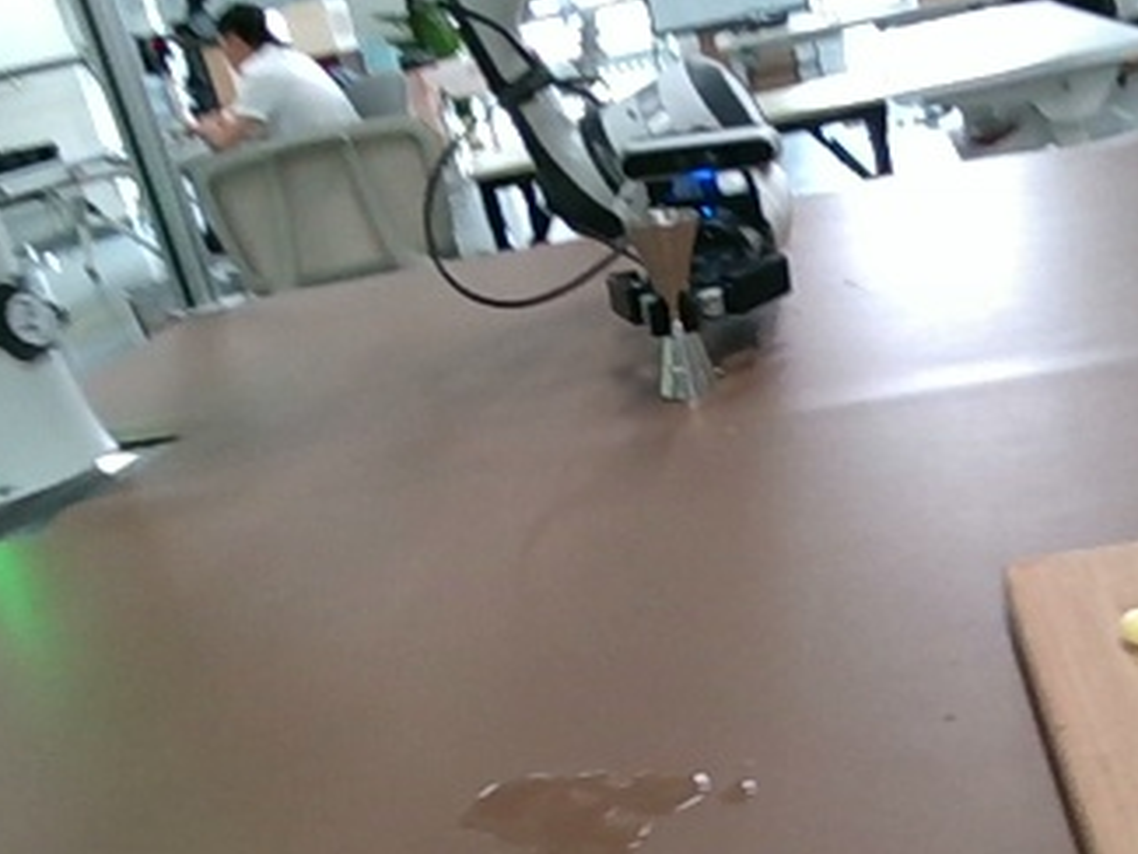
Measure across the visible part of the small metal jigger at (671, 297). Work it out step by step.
Real size ≈ 12.5 cm
Edges: (661, 210), (683, 401)
Apparent size = √((683 − 661)² + (401 − 210)²) = 192 px
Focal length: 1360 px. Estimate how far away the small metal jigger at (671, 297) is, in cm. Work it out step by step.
Depth = focal length × real size / apparent size = 1360 × 12.5 / 192 = 88.5 cm
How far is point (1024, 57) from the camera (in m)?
2.544
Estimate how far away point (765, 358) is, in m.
0.941
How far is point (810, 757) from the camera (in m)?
0.468
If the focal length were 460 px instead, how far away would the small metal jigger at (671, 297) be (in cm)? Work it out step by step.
Depth = focal length × real size / apparent size = 460 × 12.5 / 192 = 29.9 cm
